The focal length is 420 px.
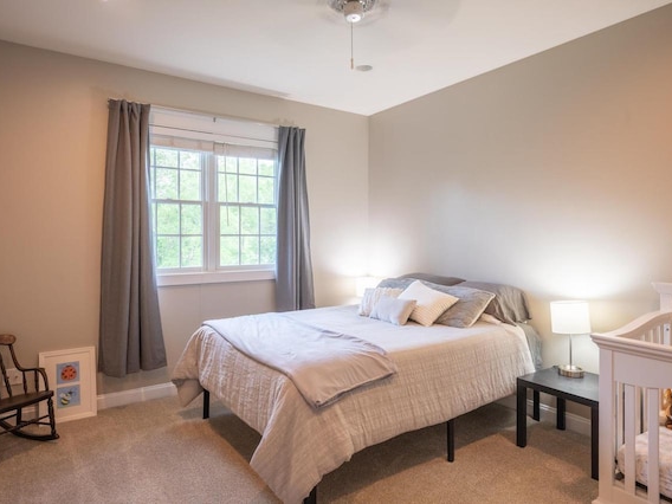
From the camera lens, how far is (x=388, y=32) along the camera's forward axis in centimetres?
278

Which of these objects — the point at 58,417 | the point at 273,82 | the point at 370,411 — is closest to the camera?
the point at 370,411

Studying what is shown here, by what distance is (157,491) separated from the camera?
7.23ft

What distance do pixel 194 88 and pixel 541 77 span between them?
280 cm

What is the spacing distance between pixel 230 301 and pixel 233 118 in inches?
65.6

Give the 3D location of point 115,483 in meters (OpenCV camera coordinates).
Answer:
(-1.19, 1.25, 2.28)

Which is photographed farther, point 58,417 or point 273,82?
point 273,82

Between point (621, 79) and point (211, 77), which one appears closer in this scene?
point (621, 79)

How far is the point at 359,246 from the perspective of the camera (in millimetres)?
4739

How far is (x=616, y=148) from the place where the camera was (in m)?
2.75

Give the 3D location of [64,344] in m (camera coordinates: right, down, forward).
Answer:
(-2.04, 0.70, 3.17)

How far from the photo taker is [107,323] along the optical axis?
3259mm

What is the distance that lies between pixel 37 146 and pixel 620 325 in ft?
13.8

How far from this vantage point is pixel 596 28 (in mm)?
2782

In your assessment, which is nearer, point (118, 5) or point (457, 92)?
point (118, 5)

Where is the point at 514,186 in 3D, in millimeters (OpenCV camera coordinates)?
(1406, -518, 3342)

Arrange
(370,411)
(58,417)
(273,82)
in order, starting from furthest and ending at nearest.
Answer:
1. (273,82)
2. (58,417)
3. (370,411)

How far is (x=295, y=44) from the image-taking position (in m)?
2.96

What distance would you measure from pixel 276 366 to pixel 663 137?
263cm

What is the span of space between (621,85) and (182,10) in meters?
2.78

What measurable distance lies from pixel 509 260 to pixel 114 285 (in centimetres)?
311

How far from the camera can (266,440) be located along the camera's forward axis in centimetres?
191

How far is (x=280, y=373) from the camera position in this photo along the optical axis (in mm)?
2075
